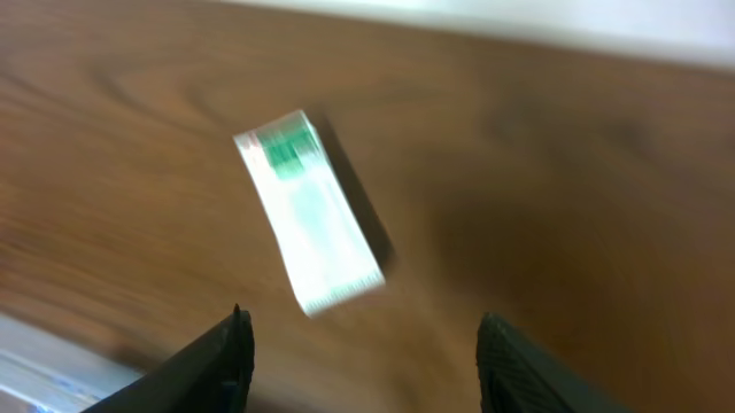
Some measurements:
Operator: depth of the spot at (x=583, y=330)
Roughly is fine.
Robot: Roughly 22 centimeters.
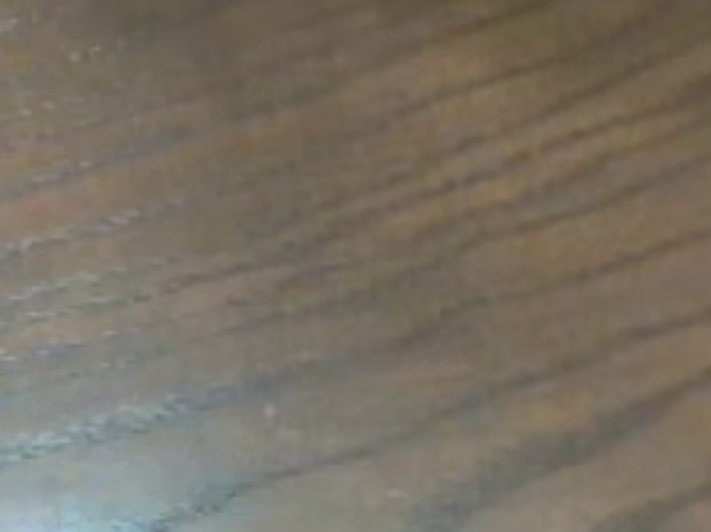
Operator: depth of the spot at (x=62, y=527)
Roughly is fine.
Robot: Roughly 21 centimeters.
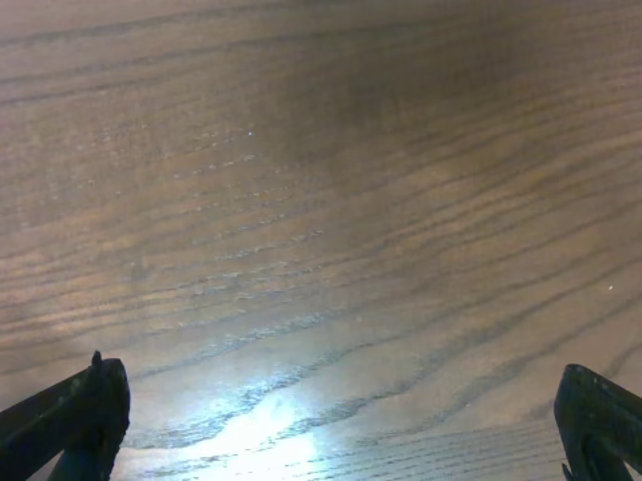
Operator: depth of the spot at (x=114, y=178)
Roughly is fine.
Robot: Roughly 22 centimeters.
